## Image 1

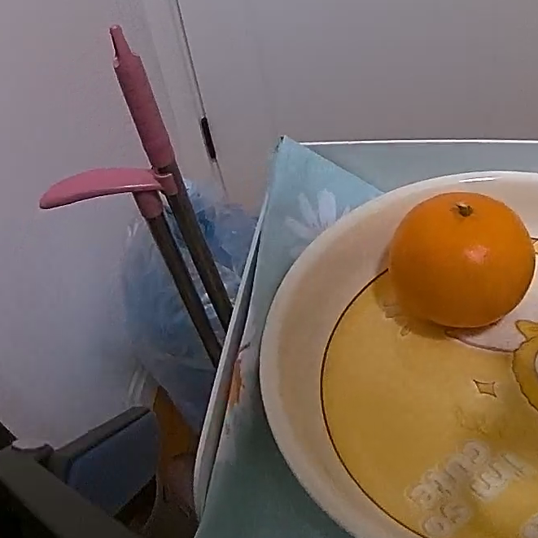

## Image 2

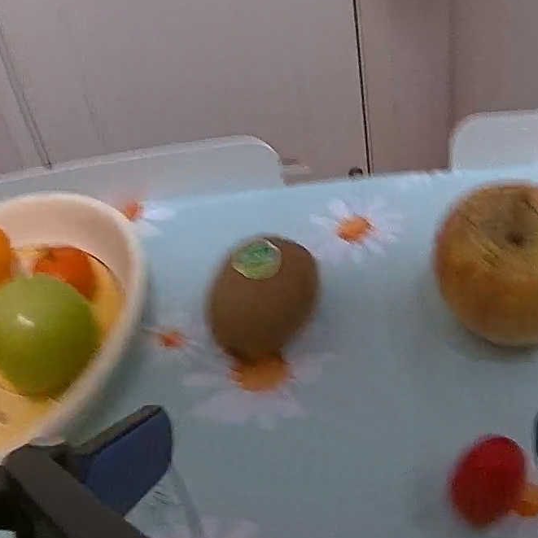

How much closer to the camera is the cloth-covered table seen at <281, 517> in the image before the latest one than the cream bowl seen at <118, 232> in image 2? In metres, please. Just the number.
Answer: 0.103
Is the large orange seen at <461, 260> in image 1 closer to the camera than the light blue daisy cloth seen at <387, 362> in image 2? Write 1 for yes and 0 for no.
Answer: 1
